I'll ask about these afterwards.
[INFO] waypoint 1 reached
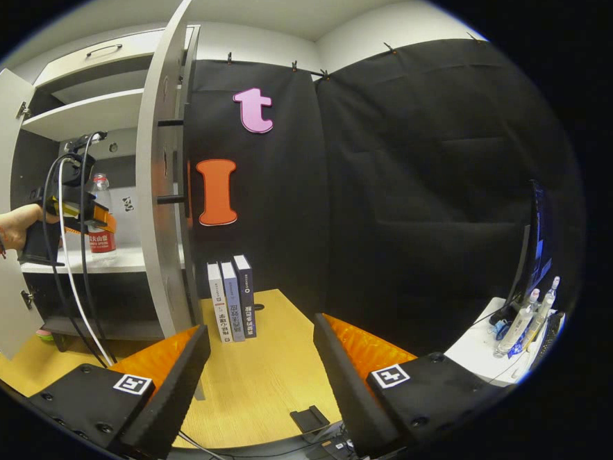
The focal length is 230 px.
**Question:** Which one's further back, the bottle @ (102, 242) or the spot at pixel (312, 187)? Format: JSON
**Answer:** {"estimate": "spot at pixel (312, 187)"}

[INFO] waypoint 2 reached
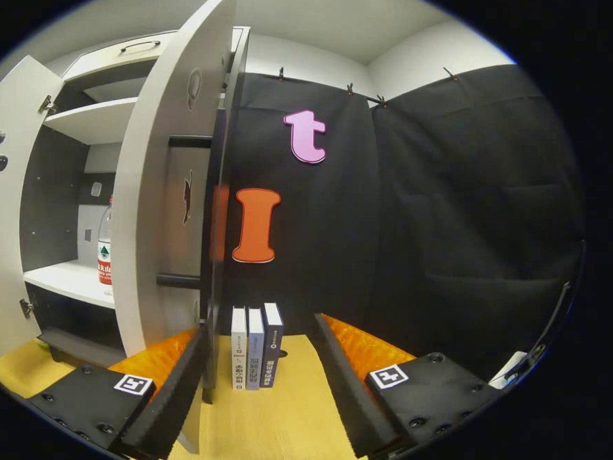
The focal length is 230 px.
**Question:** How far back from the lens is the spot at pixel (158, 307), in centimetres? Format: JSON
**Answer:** {"estimate_cm": 11.7}

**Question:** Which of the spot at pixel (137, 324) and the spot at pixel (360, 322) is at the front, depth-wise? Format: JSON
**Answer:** {"estimate": "spot at pixel (137, 324)"}

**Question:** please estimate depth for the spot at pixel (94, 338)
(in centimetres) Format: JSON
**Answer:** {"estimate_cm": 33.2}

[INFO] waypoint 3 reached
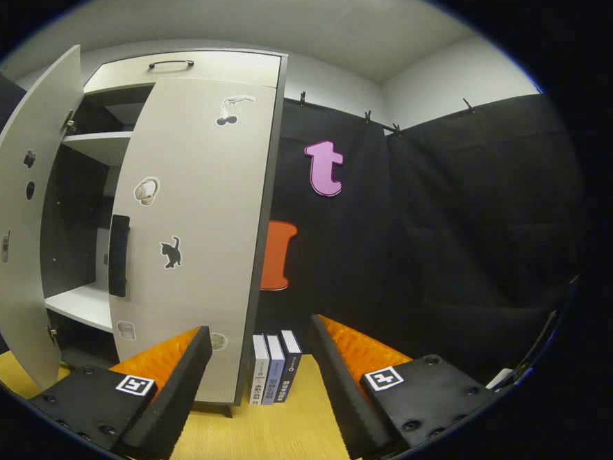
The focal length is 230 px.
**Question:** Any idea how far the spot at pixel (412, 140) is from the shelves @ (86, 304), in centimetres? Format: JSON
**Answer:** {"estimate_cm": 153.4}

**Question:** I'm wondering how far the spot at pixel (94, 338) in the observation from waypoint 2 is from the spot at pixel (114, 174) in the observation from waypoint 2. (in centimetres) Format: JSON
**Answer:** {"estimate_cm": 60.4}

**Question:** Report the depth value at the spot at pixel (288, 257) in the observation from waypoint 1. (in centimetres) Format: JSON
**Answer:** {"estimate_cm": 108.4}

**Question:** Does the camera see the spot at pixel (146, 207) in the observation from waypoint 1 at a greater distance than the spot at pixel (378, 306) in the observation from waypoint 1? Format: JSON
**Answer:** {"estimate": false}

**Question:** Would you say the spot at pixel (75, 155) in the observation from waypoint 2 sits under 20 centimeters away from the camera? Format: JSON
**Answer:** {"estimate": false}

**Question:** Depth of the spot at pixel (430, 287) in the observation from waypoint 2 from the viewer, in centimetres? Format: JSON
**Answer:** {"estimate_cm": 75.2}

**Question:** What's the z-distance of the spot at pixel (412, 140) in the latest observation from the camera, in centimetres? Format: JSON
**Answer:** {"estimate_cm": 104.1}

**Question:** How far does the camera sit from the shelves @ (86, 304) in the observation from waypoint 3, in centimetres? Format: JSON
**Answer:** {"estimate_cm": 29.6}

